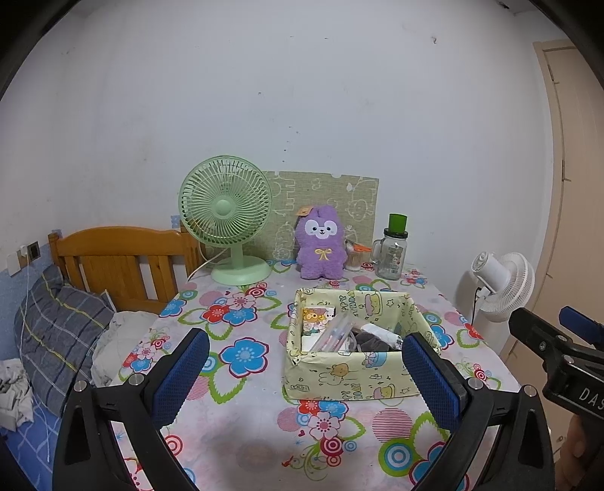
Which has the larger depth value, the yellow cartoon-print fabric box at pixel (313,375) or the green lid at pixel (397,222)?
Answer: The green lid
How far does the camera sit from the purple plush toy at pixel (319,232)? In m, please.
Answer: 0.64 m
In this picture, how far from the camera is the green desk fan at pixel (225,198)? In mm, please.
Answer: 459 mm
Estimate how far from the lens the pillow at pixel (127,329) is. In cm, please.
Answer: 47 cm
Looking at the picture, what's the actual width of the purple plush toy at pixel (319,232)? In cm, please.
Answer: 13 cm
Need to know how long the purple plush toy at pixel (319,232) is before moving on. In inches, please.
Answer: 8 in
